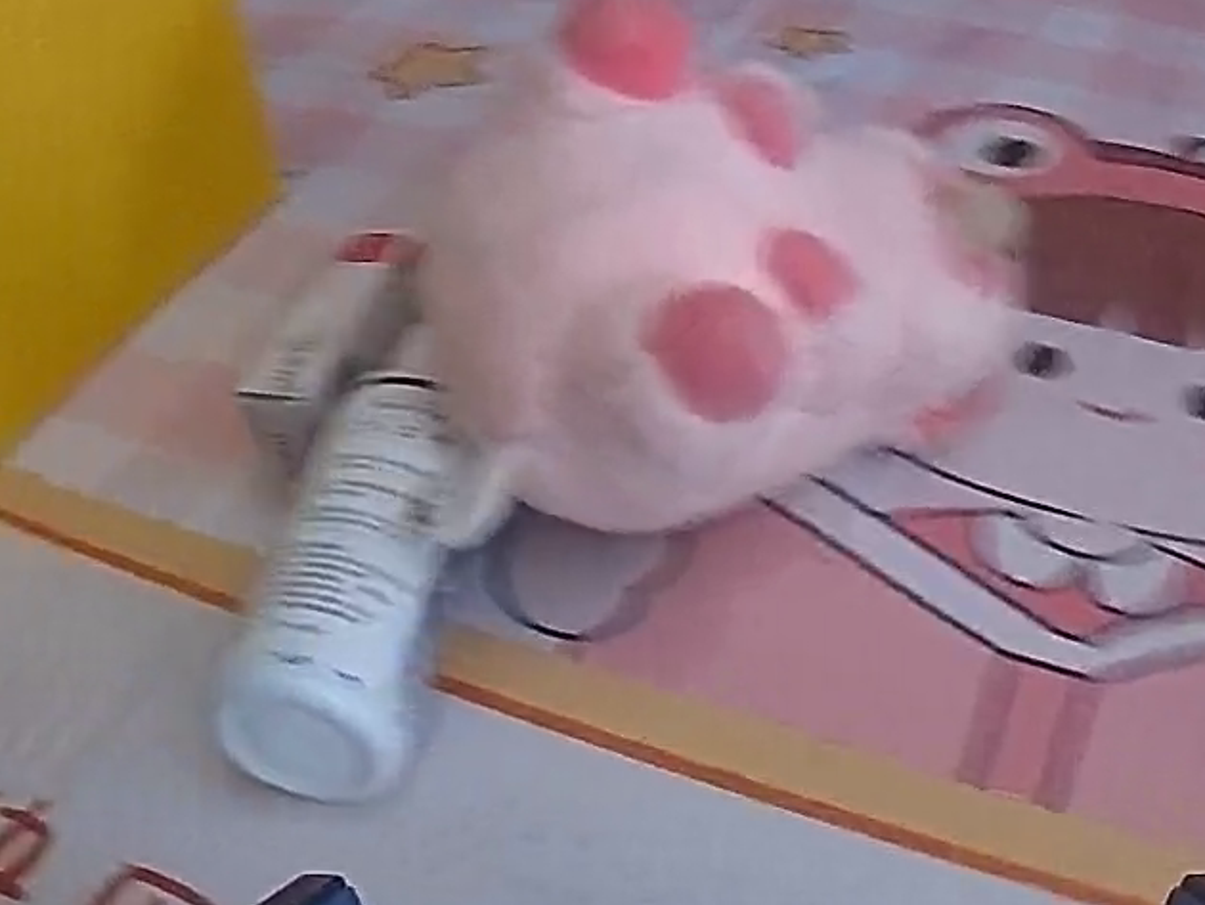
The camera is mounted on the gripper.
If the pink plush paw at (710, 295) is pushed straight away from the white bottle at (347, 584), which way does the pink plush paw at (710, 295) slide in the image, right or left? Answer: right
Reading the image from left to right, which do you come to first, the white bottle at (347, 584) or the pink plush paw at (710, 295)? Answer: the white bottle
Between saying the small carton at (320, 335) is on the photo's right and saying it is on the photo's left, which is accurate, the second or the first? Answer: the second
